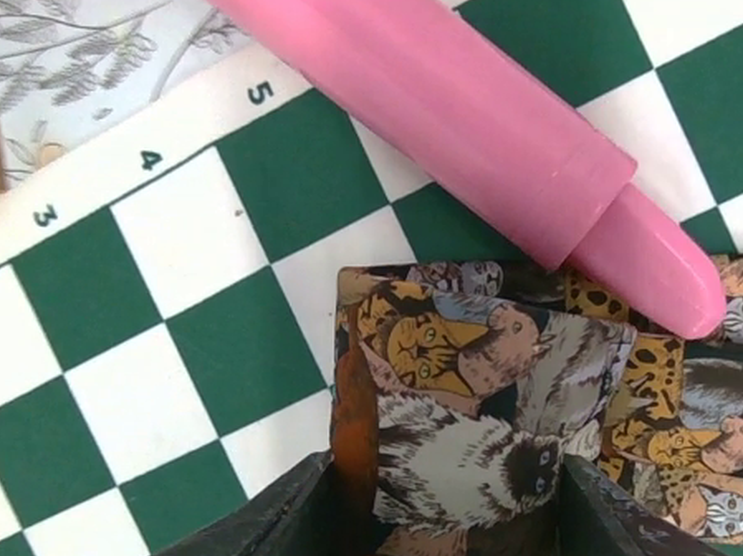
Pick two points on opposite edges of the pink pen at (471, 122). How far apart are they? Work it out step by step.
True span: about 3.0 cm
Edges: (430, 175), (517, 65)
Apparent span = sqrt((517 - 430)^2 + (175 - 65)^2) = 140 px
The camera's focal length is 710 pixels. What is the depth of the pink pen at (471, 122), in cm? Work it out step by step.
Depth = focal length * true span / apparent span = 710 * 3.0 / 140 = 15.2 cm
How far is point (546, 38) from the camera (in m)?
0.18
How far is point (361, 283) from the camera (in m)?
0.12
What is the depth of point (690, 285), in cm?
15.5
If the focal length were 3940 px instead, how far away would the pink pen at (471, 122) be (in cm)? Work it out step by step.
Depth = focal length * true span / apparent span = 3940 * 3.0 / 140 = 84.4 cm
